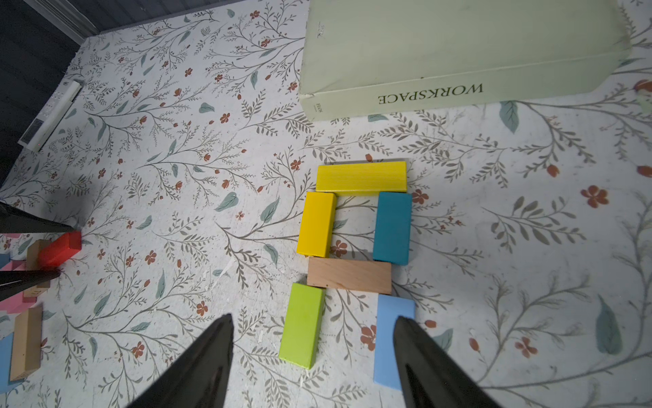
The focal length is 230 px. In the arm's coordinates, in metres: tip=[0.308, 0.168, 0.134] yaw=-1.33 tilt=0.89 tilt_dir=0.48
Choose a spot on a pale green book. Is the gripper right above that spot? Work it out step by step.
Pale green book: at (458, 46)
Going straight down, the gripper lands at: (355, 315)
Offset right in the picture: about 0.116 m
Offset up in the picture: about 0.220 m
Picture right, in the arm's axes = (cos(yaw), sin(yaw)) = (cos(-1.33), sin(-1.33)) = (0.238, -0.971)
Picture up, in the arm's axes = (-sin(yaw), cos(yaw)) = (0.971, 0.238)
Move = offset right * picture right + offset up * picture up = 0.116 * (0.238, -0.971) + 0.220 * (0.971, 0.238) = (0.241, -0.060) m
Target = tip + move = (0.308, 0.168) + (0.241, -0.060) = (0.549, 0.108) m
Length of the move = sqrt(0.241^2 + (-0.060)^2) = 0.248 m
Lined up (within 0.02 m)? 0.248 >= 0.02, so no
